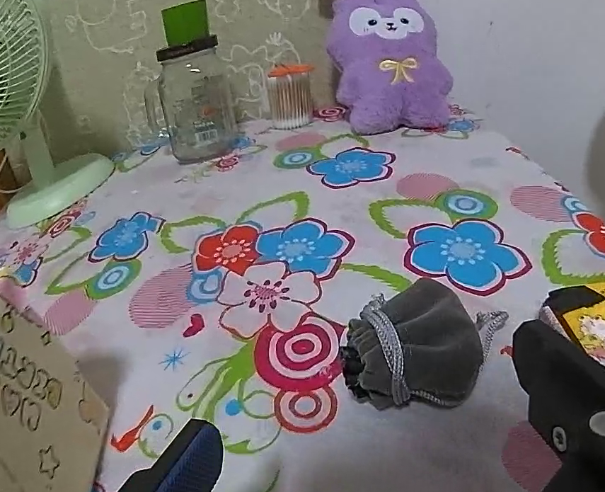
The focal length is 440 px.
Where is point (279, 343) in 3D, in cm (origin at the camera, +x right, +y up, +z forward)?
(-1.3, -5.2, 23.0)

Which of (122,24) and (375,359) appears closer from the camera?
(375,359)

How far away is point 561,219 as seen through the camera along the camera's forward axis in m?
0.285

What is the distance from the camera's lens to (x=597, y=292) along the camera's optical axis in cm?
17.9

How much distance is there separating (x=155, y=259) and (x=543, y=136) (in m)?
0.635

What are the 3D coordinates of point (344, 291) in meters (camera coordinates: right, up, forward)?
(0.025, -0.027, 0.257)

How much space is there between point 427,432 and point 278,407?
0.229ft

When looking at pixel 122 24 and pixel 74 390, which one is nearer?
pixel 74 390

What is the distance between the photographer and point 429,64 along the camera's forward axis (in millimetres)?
467

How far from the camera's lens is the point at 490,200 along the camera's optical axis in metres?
0.321

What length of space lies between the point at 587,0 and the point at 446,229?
0.565m

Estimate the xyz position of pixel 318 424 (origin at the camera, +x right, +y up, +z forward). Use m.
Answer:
(0.005, -0.078, 0.182)

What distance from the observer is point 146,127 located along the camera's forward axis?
2.029 ft

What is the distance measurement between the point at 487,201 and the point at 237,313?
0.687 ft

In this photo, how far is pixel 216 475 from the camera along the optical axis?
0.347 ft

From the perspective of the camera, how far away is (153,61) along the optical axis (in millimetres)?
567

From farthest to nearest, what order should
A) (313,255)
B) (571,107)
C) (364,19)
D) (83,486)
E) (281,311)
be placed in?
1. (571,107)
2. (364,19)
3. (313,255)
4. (281,311)
5. (83,486)

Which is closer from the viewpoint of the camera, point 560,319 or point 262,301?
point 560,319

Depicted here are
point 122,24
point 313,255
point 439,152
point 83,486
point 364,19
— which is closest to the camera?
point 83,486

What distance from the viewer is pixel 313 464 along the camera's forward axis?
0.544 ft

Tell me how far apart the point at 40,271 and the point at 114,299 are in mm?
137

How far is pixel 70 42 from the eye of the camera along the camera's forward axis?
53.5 cm

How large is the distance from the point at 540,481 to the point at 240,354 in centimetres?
16.0
